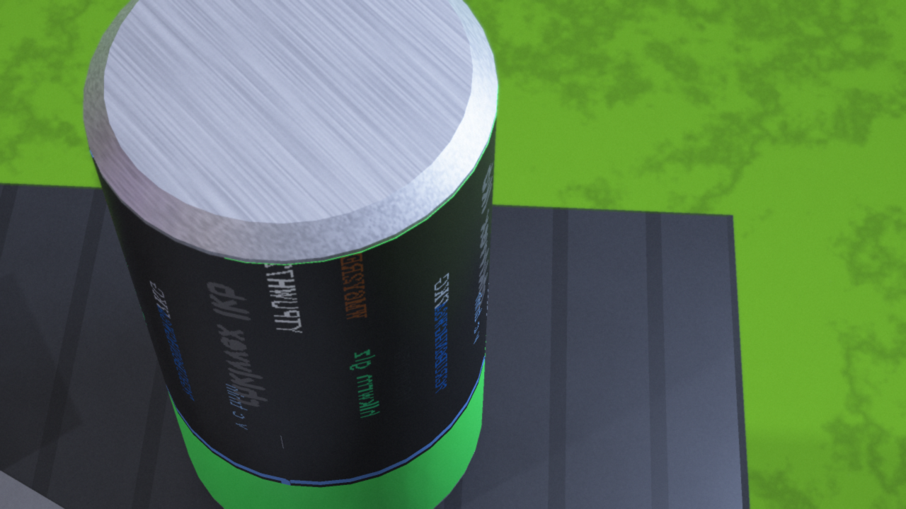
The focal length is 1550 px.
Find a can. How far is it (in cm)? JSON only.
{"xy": [306, 236], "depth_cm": 22.9}
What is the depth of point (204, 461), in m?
0.313
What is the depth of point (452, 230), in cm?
24.5
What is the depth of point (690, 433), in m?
0.345
